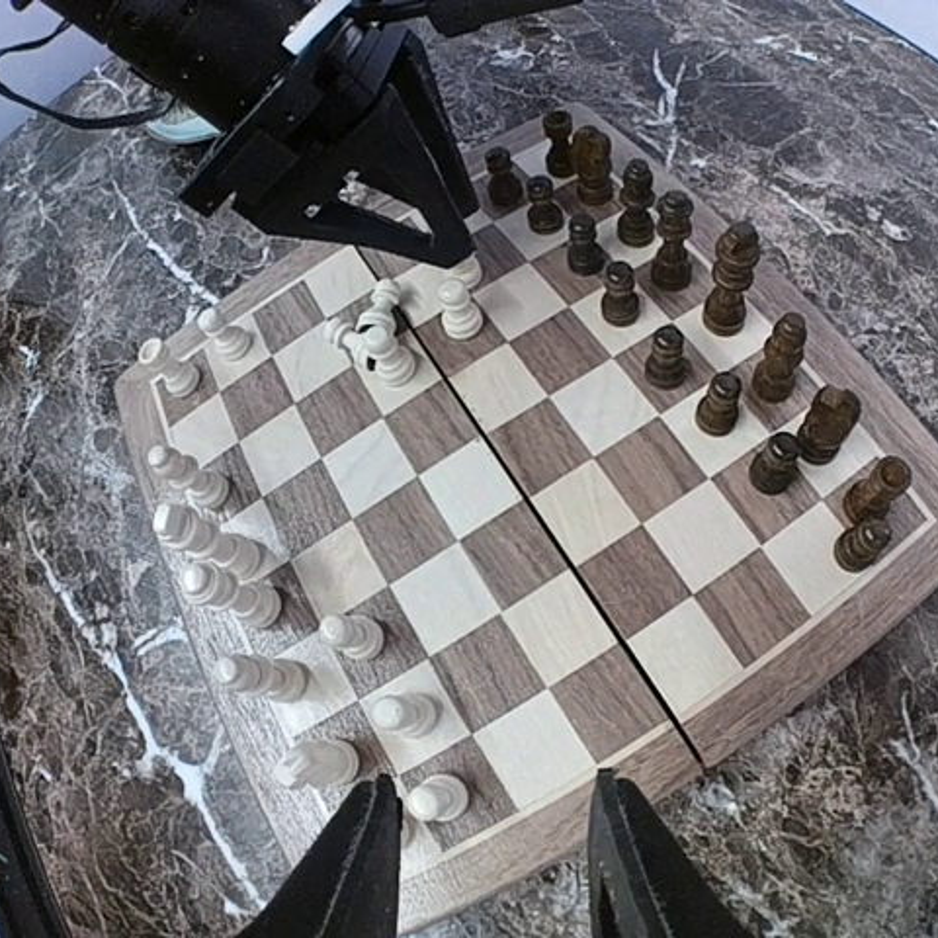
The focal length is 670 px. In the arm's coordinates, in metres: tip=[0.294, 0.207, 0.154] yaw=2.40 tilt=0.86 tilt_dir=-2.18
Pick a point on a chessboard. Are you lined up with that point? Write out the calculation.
Chessboard: at (573, 567)
Going straight down, the gripper lands at: (553, 772)
Error right in the image ≈ 0.008 m
Error up in the image ≈ 0.070 m
Image right, in the arm's axes = (cos(yaw), sin(yaw)) = (cos(2.40), sin(2.40)) = (-0.737, 0.675)
Image up, in the arm's axes = (-sin(yaw), cos(yaw)) = (-0.675, -0.737)
Move = error right × image right + error up × image up = 0.008 × (-0.737, 0.675) + 0.070 × (-0.675, -0.737) = (-0.053, -0.046) m
New position = tip + move = (0.294, 0.207) + (-0.053, -0.046) = (0.241, 0.161) m
Distance to move = √((-0.053)² + (-0.046)²) = 0.070 m
Lined up (within 0.02 m)? 0.070 ≥ 0.02, so no
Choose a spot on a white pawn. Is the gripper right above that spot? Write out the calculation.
White pawn: at (356, 636)
Going straight down, the gripper lands at: (553, 772)
Error right in the image ≈ -0.063 m
Error up in the image ≈ 0.045 m
Image right, in the arm's axes = (cos(yaw), sin(yaw)) = (cos(2.40), sin(2.40)) = (-0.737, 0.675)
Image up, in the arm's axes = (-sin(yaw), cos(yaw)) = (-0.675, -0.737)
Move = error right × image right + error up × image up = -0.063 × (-0.737, 0.675) + 0.045 × (-0.675, -0.737) = (0.016, -0.076) m
New position = tip + move = (0.294, 0.207) + (0.016, -0.076) = (0.310, 0.131) m
Distance to move = √(0.016² + (-0.076)²) = 0.078 m
Lined up (within 0.02 m)? 0.078 ≥ 0.02, so no
